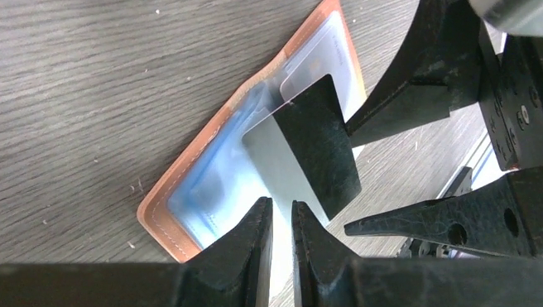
Query: What distance separates the salmon-brown card holder located at <209, 179> from the camera? Round it. Reply in plain English.
Result: Its depth is about 16 cm.
Query: Given point <454, 245> and point <261, 157>, return the one closer to the camera. Reply in plain English.
Result: It looks like point <454, 245> is nearer.
Query: Would you say point <41, 125> sits under 5 cm away from the camera? Write 1 for yes and 0 for no.
Result: 0
Query: Which would the camera see as farther away: the grey-black credit card located at <308, 156> or point <468, 51>? Reply in plain English.
Result: The grey-black credit card located at <308, 156> is the farther one.
Query: Which is closest to the camera between point <396, 203> and point <210, 271>? Reply in plain English.
Result: Should be point <210, 271>.
Query: What's the distance between point <396, 203> and the salmon-brown card holder located at <209, 179>? Round it. Reply in plain English.
Result: Somewhere around 23 cm.
